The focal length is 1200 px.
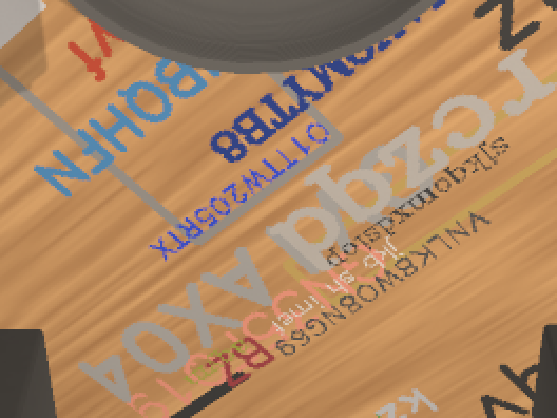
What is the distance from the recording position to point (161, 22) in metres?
0.302

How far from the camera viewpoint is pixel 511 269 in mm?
377

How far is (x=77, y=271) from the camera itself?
0.377 meters

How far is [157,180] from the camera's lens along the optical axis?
358 mm

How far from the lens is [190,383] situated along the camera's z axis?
0.405 metres

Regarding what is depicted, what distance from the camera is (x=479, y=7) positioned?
0.325 metres

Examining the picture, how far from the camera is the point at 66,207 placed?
14.31 inches
